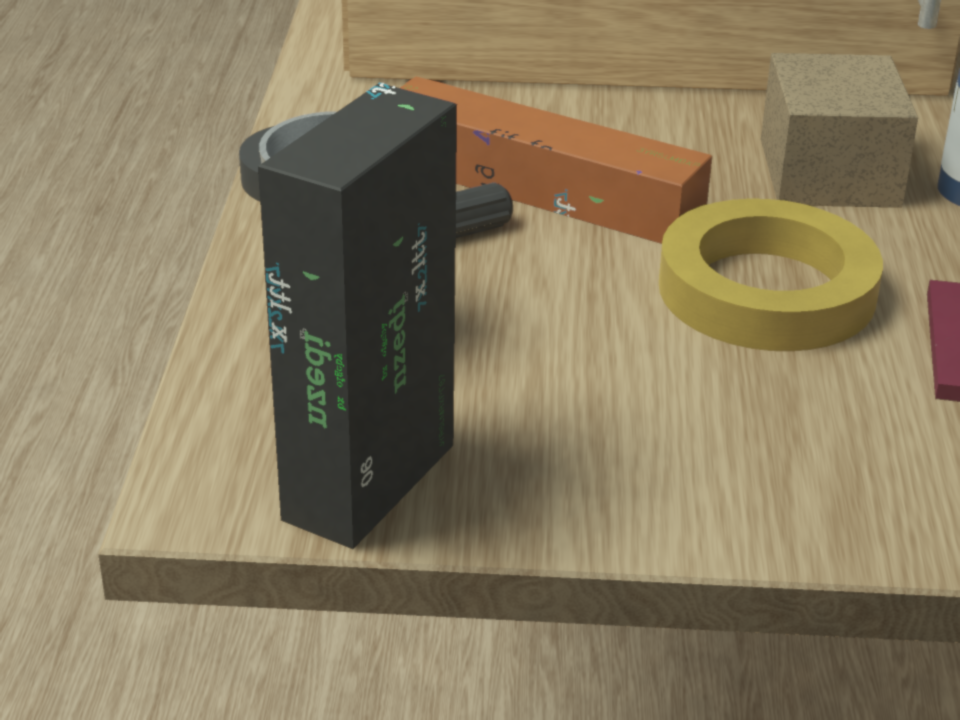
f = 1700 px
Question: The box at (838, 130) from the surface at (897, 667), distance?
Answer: Approx. 0.81 metres

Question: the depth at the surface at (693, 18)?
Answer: Approx. 1.07 metres

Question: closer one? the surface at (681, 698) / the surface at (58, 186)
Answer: The surface at (681, 698)

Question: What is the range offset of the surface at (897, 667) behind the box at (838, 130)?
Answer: Approx. 0.67 metres

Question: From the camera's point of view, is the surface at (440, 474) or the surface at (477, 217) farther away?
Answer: The surface at (477, 217)

